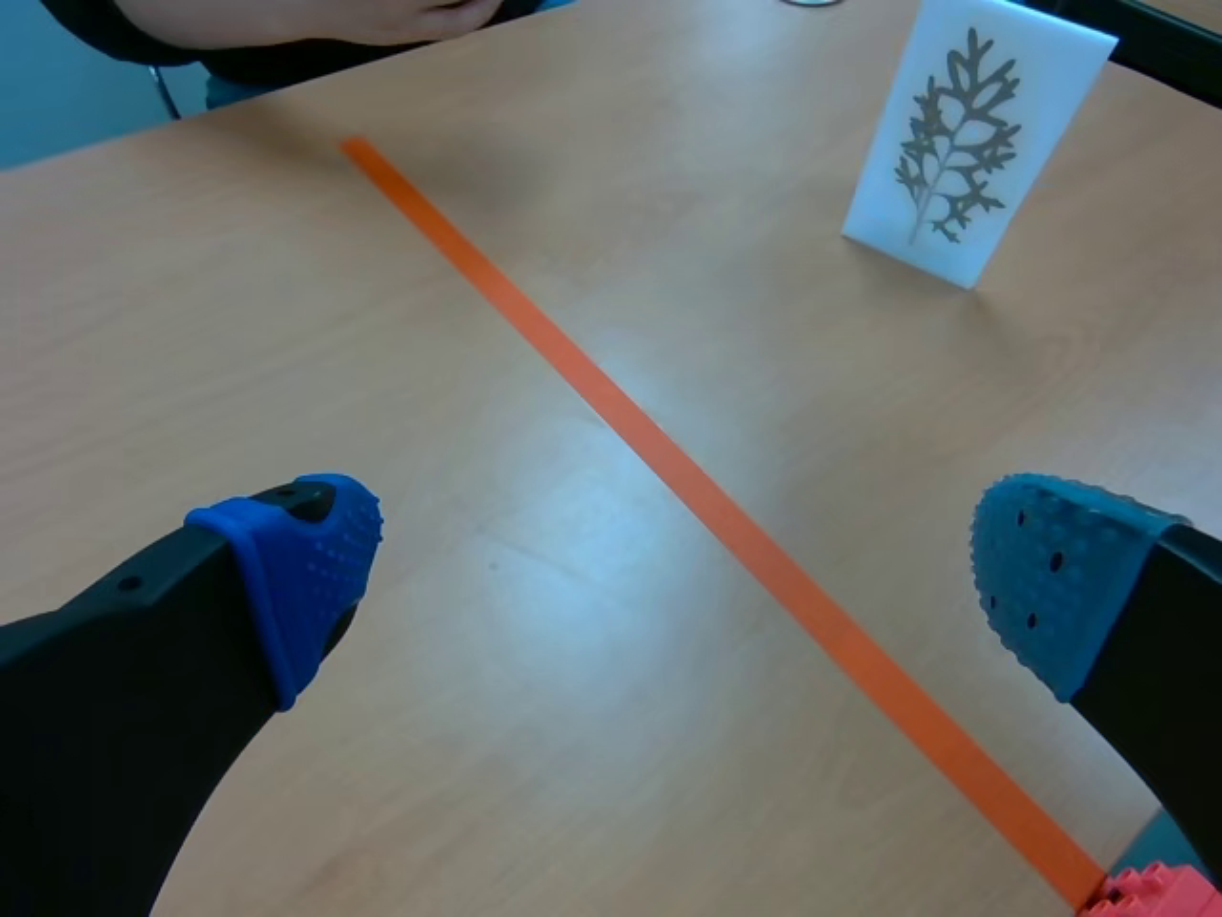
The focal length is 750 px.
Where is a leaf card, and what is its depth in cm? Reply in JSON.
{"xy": [972, 144], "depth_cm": 41.3}
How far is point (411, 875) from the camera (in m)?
0.268
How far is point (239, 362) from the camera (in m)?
0.409
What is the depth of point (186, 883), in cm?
26.3
